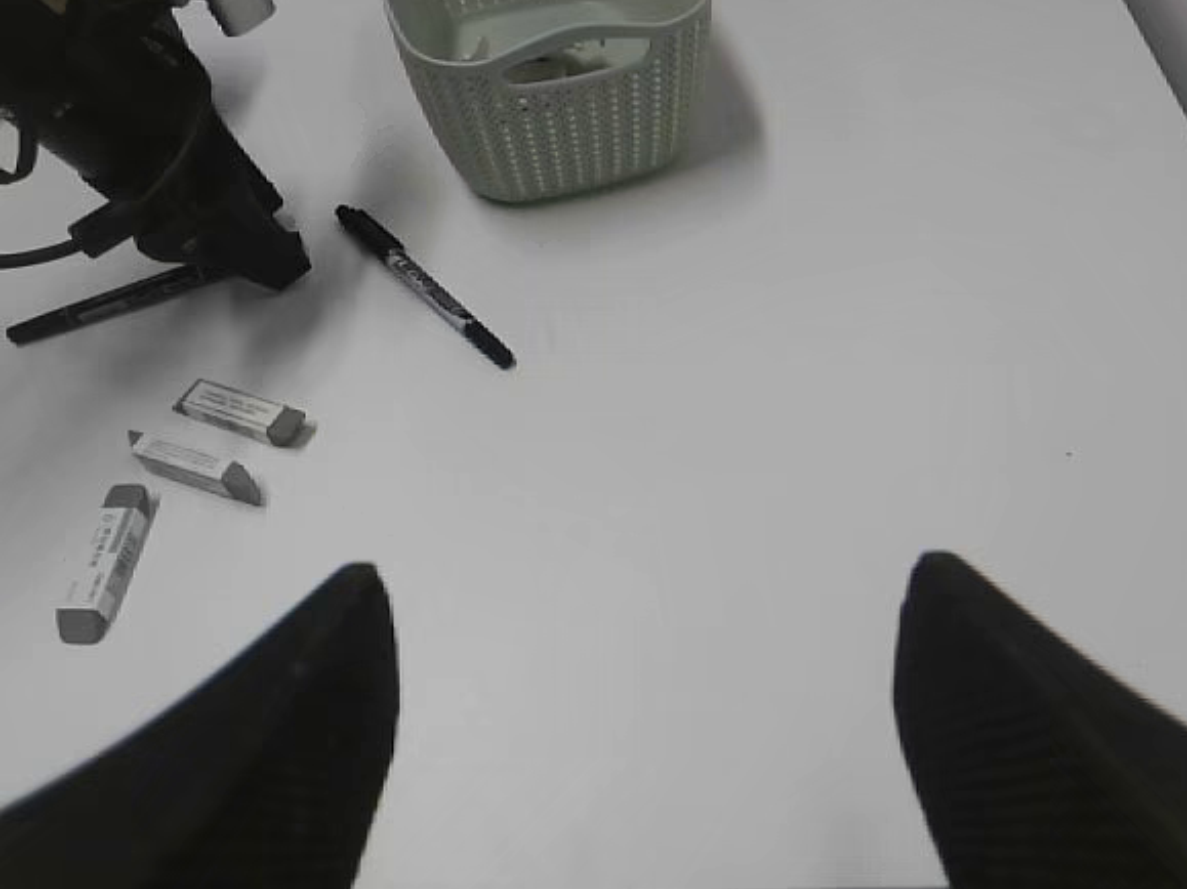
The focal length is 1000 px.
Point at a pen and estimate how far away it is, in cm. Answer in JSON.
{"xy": [376, 238], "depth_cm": 49.4}
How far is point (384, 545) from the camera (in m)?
0.40
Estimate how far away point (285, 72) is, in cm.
59.7
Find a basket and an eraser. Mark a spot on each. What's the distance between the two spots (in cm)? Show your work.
Basket: at (558, 78), depth ≈ 47.3 cm
Eraser: at (212, 402), depth ≈ 43.4 cm
Difference across the image ≈ 21.0 cm
Depth difference = 47.3 - 43.4 = 3.9 cm
Total distance = sqrt(difference across the image^2 + depth difference^2) = sqrt(21.0^2 + 3.9^2) = 21.4 cm
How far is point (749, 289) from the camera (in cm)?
47.1
